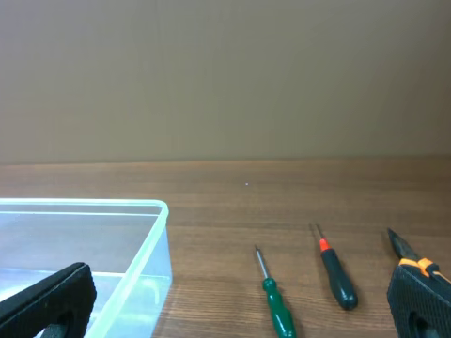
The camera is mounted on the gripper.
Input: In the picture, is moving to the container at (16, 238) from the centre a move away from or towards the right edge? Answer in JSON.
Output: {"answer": "away from"}
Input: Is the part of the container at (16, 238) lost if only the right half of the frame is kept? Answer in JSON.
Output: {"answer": "yes"}
